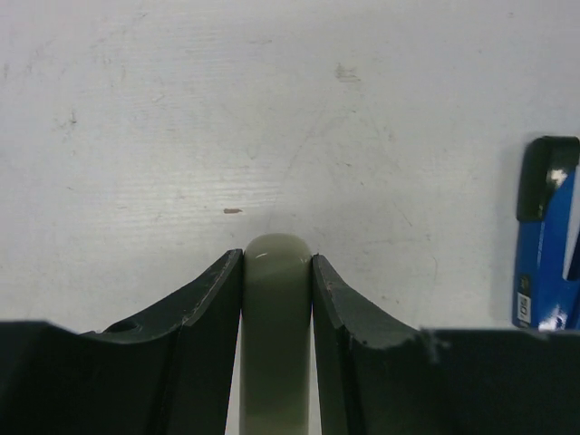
closer to viewer the spot at (297, 249) vs the spot at (416, 46) = the spot at (297, 249)
measured depth of the spot at (55, 55) = 24.1 cm
the spot at (315, 77) distance to camera = 25.8 cm
lens-to-spot at (525, 169) distance = 26.7 cm
the spot at (537, 28) distance from lens = 27.5 cm
the spot at (572, 227) distance from viewpoint = 25.2 cm
the spot at (525, 169)–the spot at (416, 46) distance = 12.4 cm
